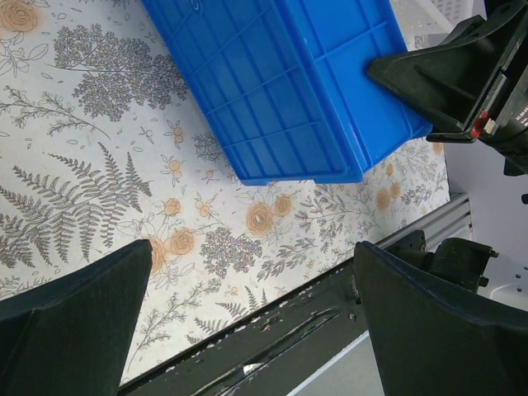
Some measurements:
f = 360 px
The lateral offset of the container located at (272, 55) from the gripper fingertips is 1.2 cm right.
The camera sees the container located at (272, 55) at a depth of 24.2 cm.
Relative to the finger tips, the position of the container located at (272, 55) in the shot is higher.
